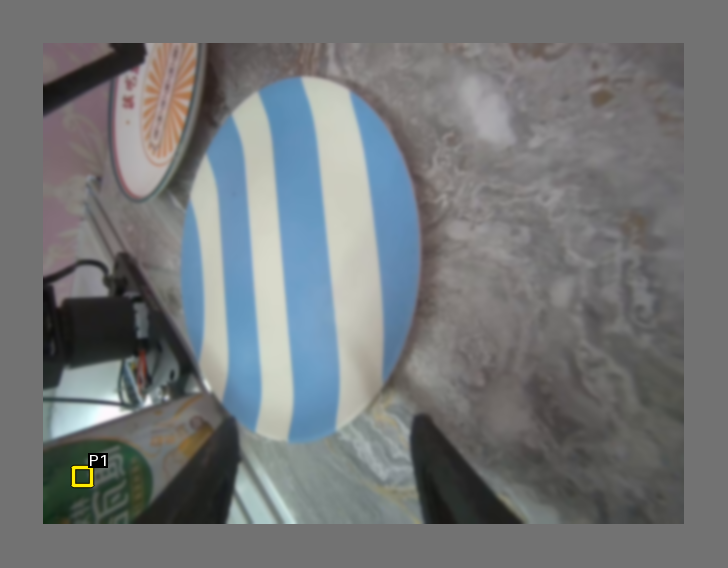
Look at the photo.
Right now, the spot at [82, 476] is 14.2 cm from the gripper tips.
